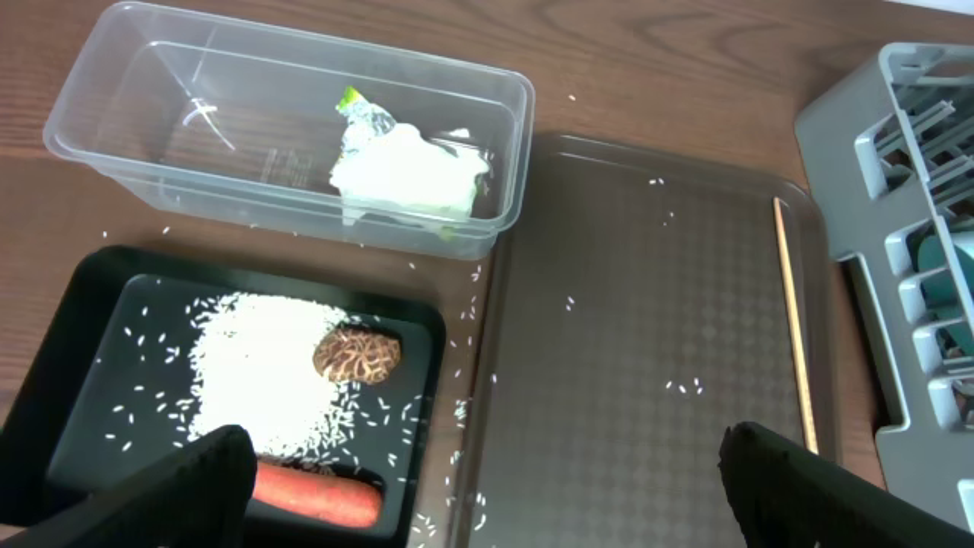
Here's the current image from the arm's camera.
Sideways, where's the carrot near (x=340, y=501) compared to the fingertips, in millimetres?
101 mm to the left

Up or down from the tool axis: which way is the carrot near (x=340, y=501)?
down

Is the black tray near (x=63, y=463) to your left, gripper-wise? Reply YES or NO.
YES

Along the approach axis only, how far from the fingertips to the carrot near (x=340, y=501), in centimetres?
15.9 cm

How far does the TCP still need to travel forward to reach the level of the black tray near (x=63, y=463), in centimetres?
17.7 cm

